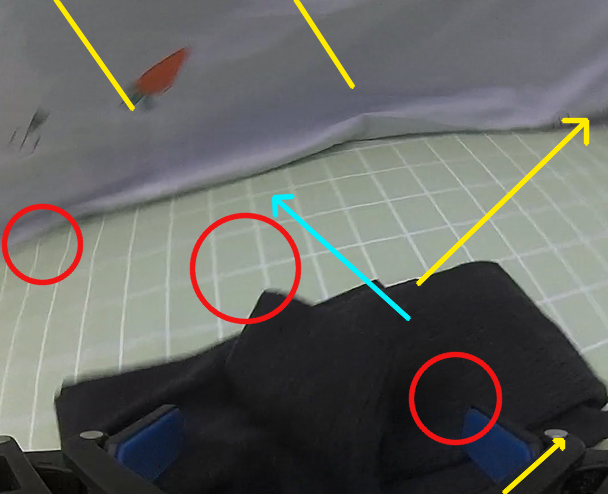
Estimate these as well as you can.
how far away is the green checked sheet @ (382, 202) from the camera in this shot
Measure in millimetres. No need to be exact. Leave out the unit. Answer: 355
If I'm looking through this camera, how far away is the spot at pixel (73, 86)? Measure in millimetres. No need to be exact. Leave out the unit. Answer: 335
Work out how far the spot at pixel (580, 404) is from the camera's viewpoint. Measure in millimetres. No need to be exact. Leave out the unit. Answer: 187
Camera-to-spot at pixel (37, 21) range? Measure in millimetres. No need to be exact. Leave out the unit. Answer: 282
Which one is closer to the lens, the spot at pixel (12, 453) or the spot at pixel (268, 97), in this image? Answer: spot at pixel (12, 453)
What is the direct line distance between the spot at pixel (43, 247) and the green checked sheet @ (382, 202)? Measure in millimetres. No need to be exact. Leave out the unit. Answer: 340
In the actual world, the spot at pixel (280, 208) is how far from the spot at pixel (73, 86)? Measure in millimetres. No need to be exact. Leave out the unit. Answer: 226
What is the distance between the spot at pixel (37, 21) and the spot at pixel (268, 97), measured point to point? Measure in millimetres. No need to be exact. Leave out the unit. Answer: 233
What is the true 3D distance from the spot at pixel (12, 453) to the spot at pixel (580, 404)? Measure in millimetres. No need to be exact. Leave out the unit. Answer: 248
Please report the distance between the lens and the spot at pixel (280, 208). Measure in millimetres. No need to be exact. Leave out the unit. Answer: 369
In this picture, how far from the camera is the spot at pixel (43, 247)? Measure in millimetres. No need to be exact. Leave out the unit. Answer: 392
